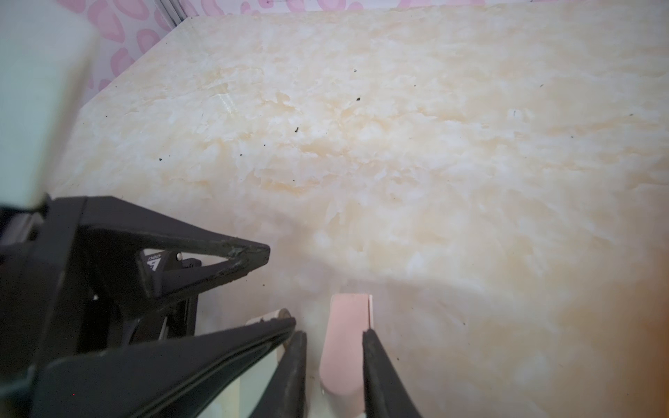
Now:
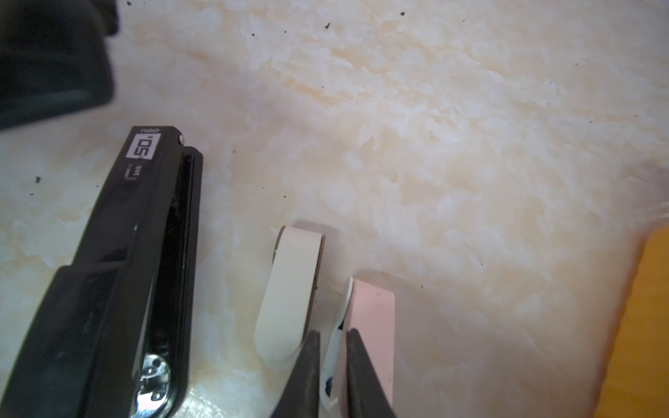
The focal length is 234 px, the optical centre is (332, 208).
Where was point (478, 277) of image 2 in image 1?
[462, 340]
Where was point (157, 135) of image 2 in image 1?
[158, 259]
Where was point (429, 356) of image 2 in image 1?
out of view
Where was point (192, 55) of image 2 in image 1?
[198, 184]
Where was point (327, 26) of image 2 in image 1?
[296, 130]
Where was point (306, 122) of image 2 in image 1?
[281, 213]
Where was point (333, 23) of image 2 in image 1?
[301, 126]
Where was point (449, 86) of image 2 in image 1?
[407, 147]
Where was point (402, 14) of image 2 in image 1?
[358, 99]
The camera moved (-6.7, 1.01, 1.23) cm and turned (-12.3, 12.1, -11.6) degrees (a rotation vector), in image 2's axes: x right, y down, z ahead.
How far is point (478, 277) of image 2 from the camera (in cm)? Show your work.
Same point in image 1: (462, 340)
Lens distortion: small, but non-square pixels can throw off triangulation
Depth by eye ≈ 16.1 cm
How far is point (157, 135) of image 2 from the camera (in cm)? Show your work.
Same point in image 1: (158, 259)
Lens distortion: small
Without the rotation = (158, 259) rotated by (12.3, -12.1, 11.6) degrees = (64, 165)
Disparity in x = 64 − 157 = -93 px
Pixels from centre = 64 − 332 = -268 px
Depth = (focal length × move right − pixels from centre × move ahead) / disparity = (234 × (-6.7) − (-268) × 1.23) / (-93) = (-1567.8 − (-329.64)) / (-93) = -1238.16 / (-93) = 13.3 cm
